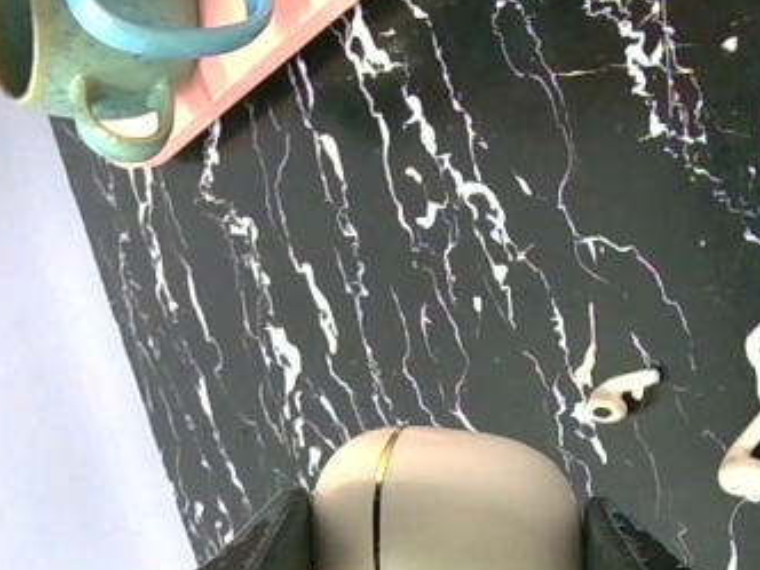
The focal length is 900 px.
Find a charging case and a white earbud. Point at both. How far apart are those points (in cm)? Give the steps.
Charging case: pixel (445, 529), depth ≈ 13.6 cm
White earbud: pixel (745, 475), depth ≈ 30.2 cm
Difference across the image ≈ 9.8 cm
Depth difference = 30.2 - 13.6 = 16.6 cm
Total distance = √(difference across the image² + depth difference²) = √(9.8² + 16.6²) = 19.3 cm
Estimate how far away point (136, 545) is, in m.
0.714
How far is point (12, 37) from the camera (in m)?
0.459
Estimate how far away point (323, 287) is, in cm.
48.4
